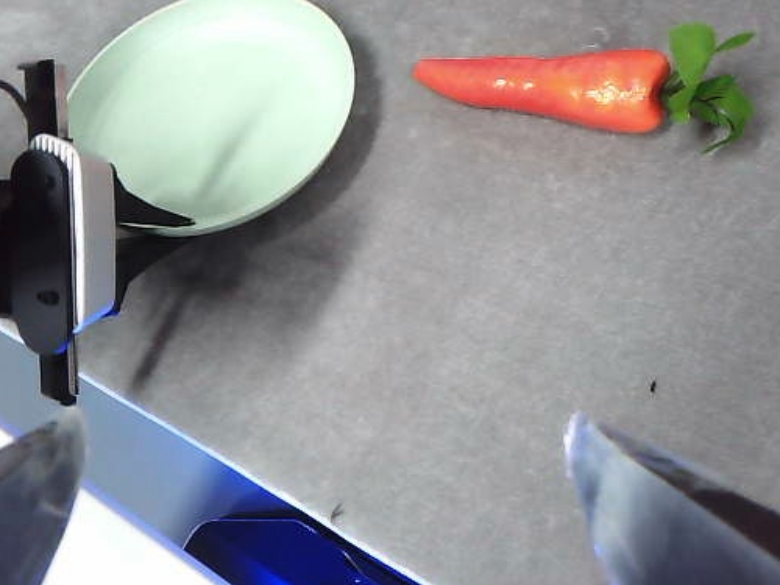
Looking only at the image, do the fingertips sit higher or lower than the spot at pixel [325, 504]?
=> Higher
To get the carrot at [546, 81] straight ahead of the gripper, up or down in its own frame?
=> Up
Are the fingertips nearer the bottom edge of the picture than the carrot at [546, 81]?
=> Yes
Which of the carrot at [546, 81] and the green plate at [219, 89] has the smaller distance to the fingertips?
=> The carrot
